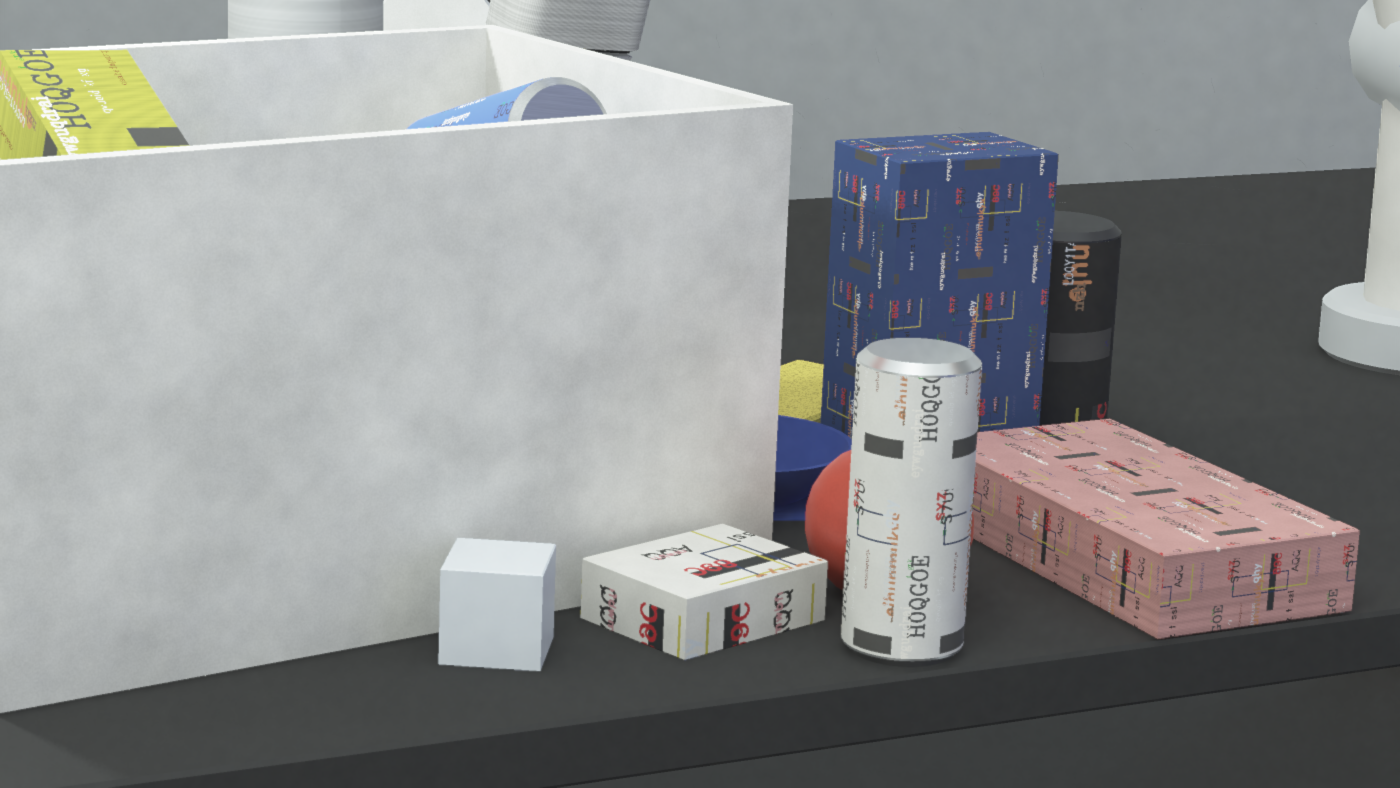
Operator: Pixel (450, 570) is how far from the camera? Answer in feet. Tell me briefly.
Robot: 4.1 ft, roughly.
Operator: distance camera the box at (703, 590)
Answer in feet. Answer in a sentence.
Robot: It's roughly 4.2 ft from the lens.
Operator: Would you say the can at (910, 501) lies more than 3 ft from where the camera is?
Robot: Yep.
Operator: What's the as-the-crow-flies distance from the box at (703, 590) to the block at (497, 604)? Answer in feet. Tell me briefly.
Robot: Around 0.3 ft.
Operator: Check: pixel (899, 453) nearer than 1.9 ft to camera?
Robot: Nope.
